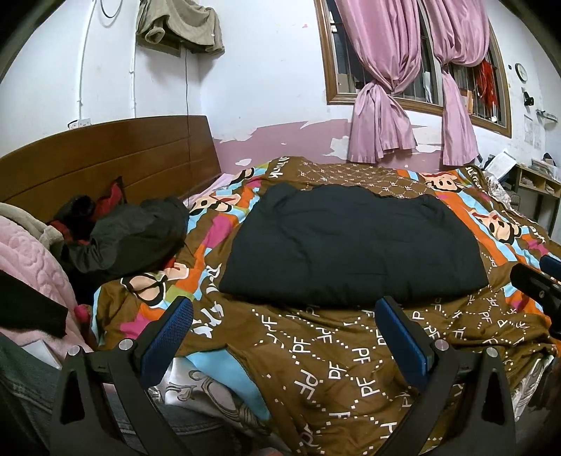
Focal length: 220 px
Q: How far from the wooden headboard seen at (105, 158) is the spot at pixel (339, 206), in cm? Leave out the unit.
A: 82.1
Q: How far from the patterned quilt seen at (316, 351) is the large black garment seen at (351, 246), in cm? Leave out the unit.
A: 17.2
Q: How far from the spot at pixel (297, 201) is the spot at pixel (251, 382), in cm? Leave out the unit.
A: 34.4
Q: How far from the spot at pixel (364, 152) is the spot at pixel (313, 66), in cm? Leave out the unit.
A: 69.9
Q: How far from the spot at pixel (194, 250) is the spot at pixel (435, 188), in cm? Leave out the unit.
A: 127.9
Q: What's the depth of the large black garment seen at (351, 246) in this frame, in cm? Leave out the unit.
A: 33.3
